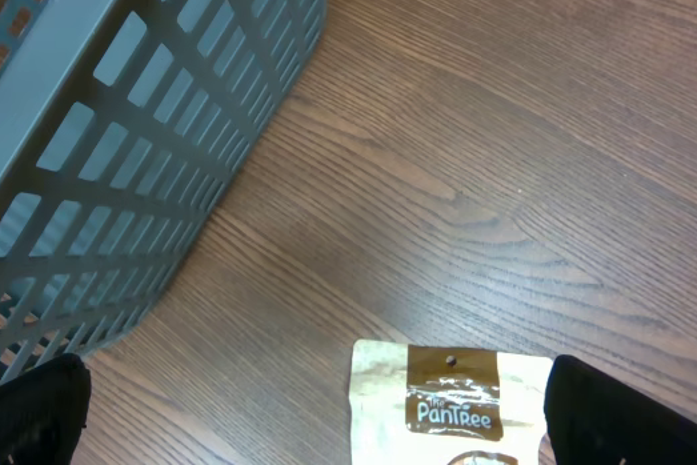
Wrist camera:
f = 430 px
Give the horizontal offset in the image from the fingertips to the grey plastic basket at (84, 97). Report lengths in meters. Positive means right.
-0.076

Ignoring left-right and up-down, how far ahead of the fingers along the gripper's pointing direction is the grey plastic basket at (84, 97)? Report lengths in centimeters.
7.7

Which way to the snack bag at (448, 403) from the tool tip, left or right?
right

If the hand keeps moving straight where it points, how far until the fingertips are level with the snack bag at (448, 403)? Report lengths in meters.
0.174

